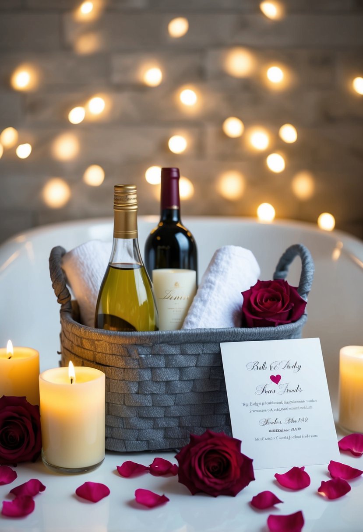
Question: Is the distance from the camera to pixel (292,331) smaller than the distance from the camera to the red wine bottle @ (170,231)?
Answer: Yes.

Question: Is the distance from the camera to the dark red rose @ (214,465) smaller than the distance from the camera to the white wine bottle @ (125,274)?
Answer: Yes.

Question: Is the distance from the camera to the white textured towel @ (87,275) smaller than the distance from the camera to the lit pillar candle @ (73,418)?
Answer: No.

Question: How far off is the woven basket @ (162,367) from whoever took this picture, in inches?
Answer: About 41.9 in.

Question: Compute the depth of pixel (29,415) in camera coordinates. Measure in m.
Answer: It's 1.072 m away.

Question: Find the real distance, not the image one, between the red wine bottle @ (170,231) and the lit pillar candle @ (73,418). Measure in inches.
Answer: About 16.4 in apart.

